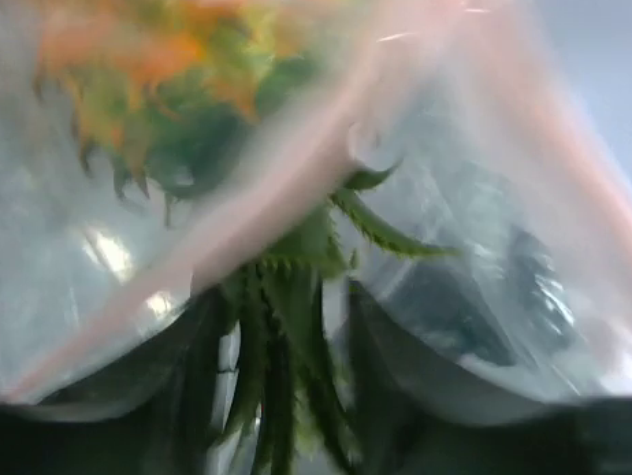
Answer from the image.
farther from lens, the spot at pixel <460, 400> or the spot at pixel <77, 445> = The spot at pixel <460, 400>.
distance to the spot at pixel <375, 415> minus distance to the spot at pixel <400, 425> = 2 cm.
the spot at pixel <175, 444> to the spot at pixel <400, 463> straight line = 3 cm.
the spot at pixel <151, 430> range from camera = 7 cm.
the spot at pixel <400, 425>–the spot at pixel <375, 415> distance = 2 cm.
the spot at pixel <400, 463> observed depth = 7 cm.
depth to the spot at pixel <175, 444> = 8 cm.
